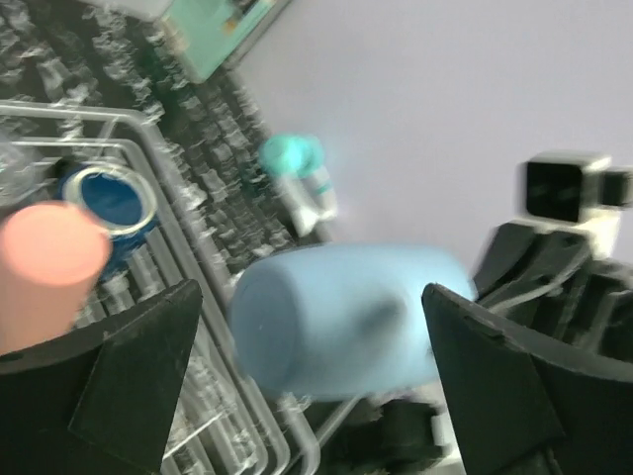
The salmon-pink tumbler is staying where it is; to get the light blue cup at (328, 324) there, must it go farther from the camera or closer to it?
Answer:
farther
Seen from the wrist camera, is moving the light blue cup toward the salmon-pink tumbler a move to the right or to the left?
Answer:
left
Is the light blue cup down or up from the salmon-pink tumbler, going by the image?
Answer:
down
